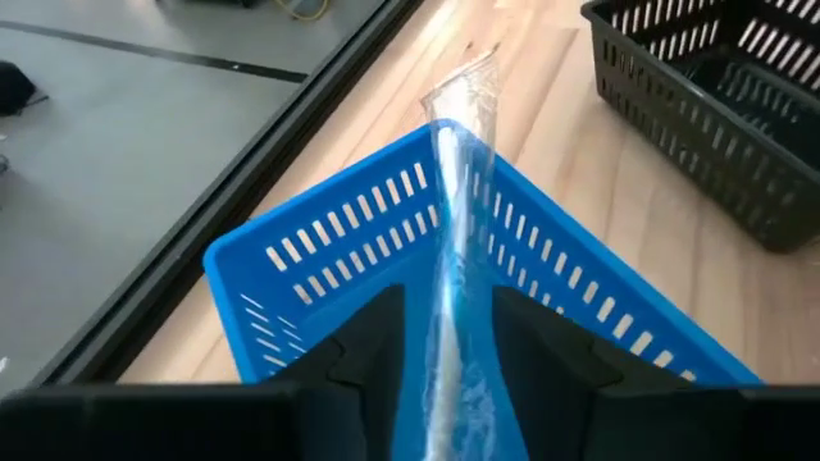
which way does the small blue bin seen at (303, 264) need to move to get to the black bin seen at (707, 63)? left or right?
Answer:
Right
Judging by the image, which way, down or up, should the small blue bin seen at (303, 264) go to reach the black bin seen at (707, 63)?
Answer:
Up
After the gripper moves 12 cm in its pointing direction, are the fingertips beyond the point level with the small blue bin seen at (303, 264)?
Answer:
Yep
